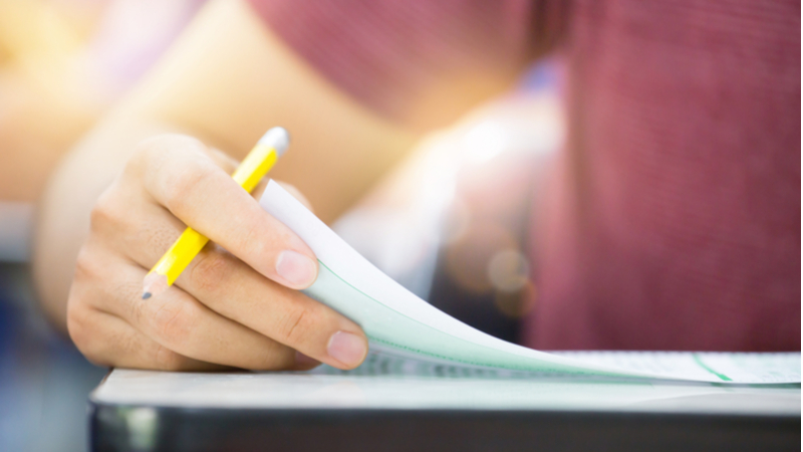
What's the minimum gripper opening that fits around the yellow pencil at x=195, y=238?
0.8 cm
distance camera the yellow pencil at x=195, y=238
22.0 cm
